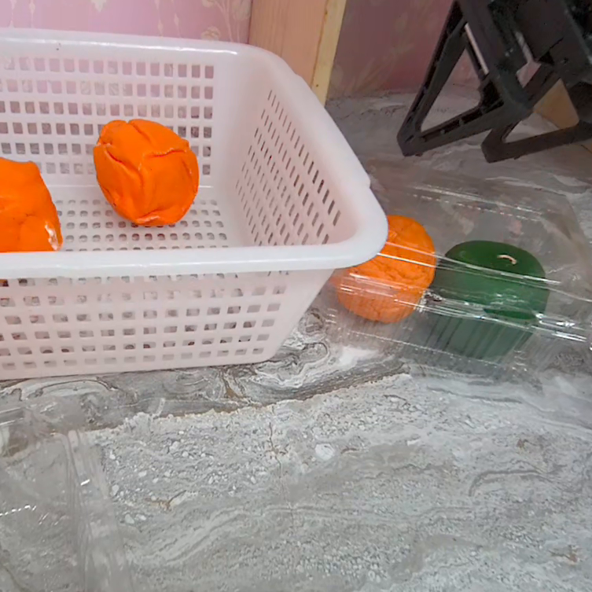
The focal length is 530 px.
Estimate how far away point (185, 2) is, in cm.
52.0
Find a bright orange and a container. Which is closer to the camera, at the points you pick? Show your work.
Bright orange: pixel (141, 157), depth ≈ 37.3 cm
Container: pixel (509, 307), depth ≈ 32.8 cm
Depths: 32.8 < 37.3
Closer to the camera: container
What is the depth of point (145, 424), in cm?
29.2
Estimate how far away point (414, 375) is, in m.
0.34
